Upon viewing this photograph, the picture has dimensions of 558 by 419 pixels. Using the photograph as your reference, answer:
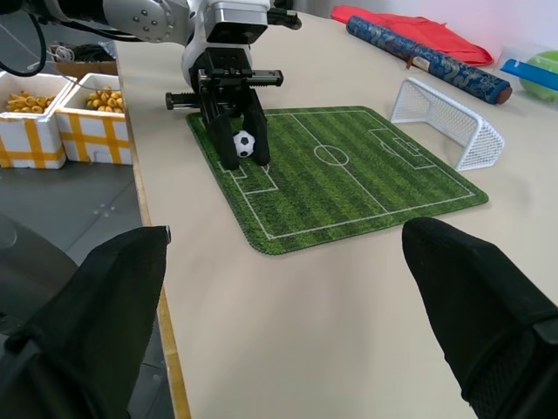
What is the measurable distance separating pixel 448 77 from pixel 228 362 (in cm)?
60.3

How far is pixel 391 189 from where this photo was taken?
0.290 m

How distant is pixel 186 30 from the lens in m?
0.329

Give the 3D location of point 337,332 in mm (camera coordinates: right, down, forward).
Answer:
(32, 65, 177)

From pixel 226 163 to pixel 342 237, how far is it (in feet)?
0.356

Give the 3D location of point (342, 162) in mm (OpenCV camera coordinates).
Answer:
(60, -40, 311)

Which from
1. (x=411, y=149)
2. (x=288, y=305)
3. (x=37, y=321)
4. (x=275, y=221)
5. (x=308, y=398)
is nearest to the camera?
(x=37, y=321)

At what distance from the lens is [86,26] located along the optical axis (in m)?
0.328

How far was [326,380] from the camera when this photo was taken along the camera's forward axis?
155mm

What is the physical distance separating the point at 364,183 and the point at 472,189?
10.7 cm

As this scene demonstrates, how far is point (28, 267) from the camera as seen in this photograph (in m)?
0.350

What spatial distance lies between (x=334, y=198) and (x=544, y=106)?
0.520 meters

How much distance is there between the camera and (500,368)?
2.42 inches

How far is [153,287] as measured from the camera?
0.091 metres

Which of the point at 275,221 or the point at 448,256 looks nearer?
the point at 448,256

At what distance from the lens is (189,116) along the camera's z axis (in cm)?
33.2

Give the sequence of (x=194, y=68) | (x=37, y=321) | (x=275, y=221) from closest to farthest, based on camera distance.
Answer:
1. (x=37, y=321)
2. (x=275, y=221)
3. (x=194, y=68)

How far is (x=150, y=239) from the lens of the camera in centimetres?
9.2

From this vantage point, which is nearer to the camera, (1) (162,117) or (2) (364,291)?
(2) (364,291)

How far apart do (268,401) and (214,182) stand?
0.528ft

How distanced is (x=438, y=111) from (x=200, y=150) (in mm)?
294

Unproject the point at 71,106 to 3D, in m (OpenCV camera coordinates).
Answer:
(-0.812, -0.397, 1.343)
